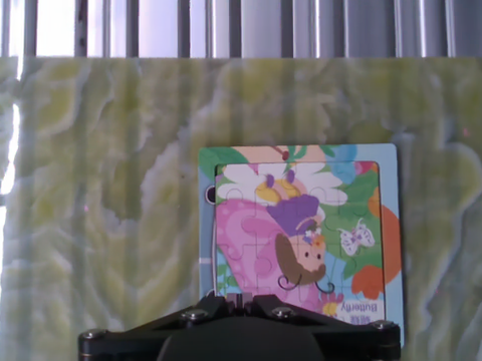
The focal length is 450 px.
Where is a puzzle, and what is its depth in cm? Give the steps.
Location: (299, 211)
Opposite edges: (201, 238), (398, 234)
Size in the image = sqrt((398 - 201)^2 + (238 - 234)^2) = 197 px
Physical size ≈ 14.5 cm
Depth = focal length * physical size / size in the image = 450 * 14.5 / 197 = 33.1 cm
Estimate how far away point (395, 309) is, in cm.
32.9
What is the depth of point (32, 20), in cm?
35.7
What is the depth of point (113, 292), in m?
0.341
